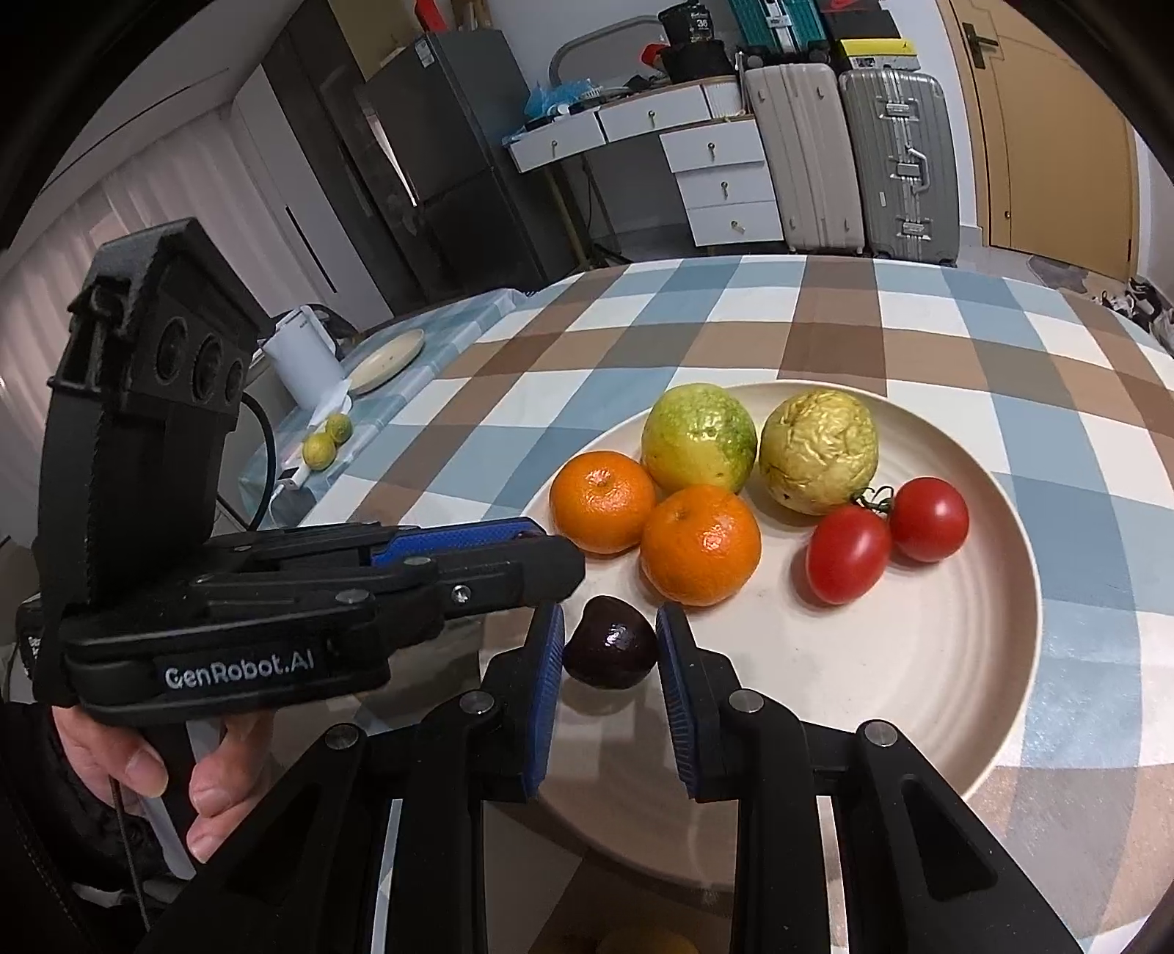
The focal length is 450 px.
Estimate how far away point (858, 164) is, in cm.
99.5
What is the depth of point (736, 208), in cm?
136.2
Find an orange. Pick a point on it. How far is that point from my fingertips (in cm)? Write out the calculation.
Where the fingertips would meet: pixel (612, 632), depth ~ 12.9 cm
Orange: pixel (703, 538), depth ~ 14.4 cm
Ahead = object depth - fingertip depth = 14.4 - 12.9 = 1.5 cm
Right of the fingertips ~ 3.0 cm
Down from the fingertips ~ -2.7 cm
Distance = sqrt(ahead**2 + right**2 + down**2) = sqrt(1.5**2 + 3.0**2 + (-2.7)**2) = 4.3 cm
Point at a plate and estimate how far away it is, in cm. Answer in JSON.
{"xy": [935, 654], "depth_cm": 11.6}
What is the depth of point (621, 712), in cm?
14.5
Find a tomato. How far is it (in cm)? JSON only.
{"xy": [850, 544], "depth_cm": 13.2}
